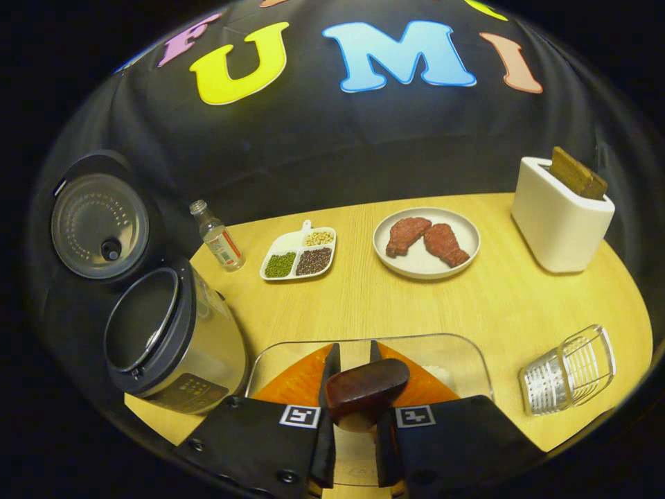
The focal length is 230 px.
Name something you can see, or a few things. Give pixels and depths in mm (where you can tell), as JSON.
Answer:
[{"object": "clear glass dish", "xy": [465, 361]}, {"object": "smooth wooden spoon", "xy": [366, 394], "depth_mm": 66}, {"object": "small clear glass bottle", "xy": [217, 235]}, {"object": "open dark-lidded rice cooker", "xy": [171, 340]}]

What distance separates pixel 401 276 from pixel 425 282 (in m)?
0.044

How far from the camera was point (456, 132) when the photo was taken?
434mm

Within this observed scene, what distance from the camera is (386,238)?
1.400ft

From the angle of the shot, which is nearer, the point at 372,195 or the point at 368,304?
the point at 368,304

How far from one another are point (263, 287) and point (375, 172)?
1.400ft

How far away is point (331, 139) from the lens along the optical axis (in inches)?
19.96

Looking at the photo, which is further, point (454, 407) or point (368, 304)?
point (368, 304)

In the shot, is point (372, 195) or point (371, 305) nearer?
point (371, 305)

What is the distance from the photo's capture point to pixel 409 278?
346 millimetres

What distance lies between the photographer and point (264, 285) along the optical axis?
0.439 metres

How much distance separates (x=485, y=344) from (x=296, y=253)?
0.406 meters

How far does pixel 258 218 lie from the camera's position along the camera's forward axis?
700 mm

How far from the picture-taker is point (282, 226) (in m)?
0.627

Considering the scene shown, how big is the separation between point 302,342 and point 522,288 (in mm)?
359

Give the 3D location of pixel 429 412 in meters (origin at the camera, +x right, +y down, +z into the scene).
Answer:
(0.035, 0.072, 0.057)

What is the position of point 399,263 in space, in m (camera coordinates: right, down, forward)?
(0.116, 0.027, 0.373)

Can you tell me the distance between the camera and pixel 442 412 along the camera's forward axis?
0.182 ft
